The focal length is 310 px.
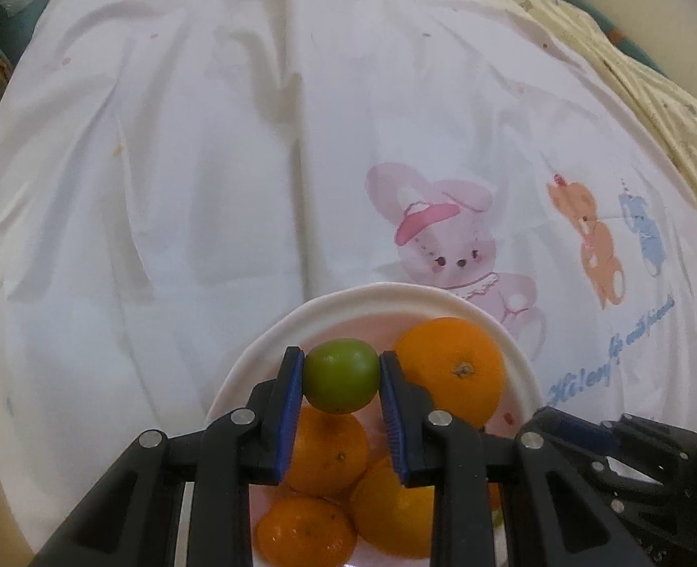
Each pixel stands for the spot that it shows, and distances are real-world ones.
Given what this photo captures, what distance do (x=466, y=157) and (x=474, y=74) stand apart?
5.80 inches

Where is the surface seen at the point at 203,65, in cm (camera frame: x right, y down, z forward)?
(-12.1, -18.4, 19.4)

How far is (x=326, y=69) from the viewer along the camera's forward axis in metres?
0.21

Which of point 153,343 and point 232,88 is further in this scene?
point 232,88

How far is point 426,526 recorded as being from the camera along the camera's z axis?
94 millimetres

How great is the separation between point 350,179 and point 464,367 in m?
0.13

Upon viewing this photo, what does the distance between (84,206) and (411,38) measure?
0.36 metres

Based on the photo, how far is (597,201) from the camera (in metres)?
0.25

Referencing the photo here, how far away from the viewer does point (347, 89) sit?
0.710 feet

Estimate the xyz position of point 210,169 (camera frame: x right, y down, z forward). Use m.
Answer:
(-0.084, -0.069, 0.168)

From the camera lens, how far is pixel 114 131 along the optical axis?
6.05 inches

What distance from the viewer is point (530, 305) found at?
192 millimetres

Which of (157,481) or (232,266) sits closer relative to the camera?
(157,481)

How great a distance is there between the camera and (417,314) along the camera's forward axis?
16.3 centimetres

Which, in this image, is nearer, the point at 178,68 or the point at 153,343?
the point at 153,343

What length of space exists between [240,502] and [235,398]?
7.8 cm

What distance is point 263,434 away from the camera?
72 millimetres

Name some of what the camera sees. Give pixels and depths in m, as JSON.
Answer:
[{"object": "green fruit", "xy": [341, 383], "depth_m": 0.105}, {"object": "largest", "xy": [454, 370], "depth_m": 0.124}, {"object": "white bowl", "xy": [288, 330], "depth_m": 0.138}, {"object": "white sheet", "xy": [187, 158], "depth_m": 0.165}]
